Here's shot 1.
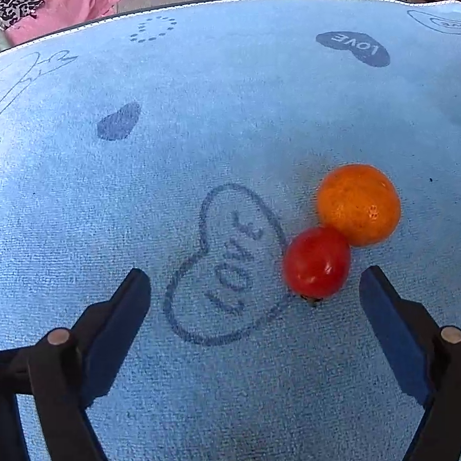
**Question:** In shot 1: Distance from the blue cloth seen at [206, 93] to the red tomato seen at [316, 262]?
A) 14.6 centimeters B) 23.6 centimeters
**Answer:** A

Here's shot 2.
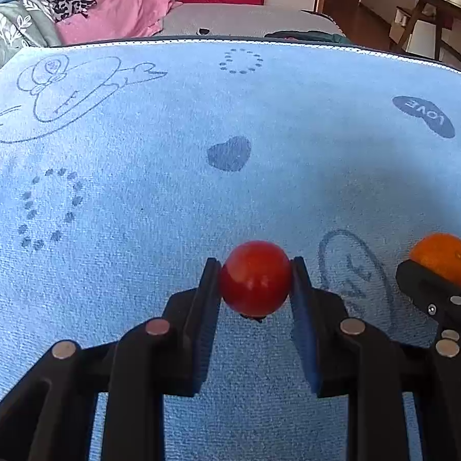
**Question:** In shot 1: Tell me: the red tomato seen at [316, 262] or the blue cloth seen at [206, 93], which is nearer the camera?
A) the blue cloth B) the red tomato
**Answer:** B

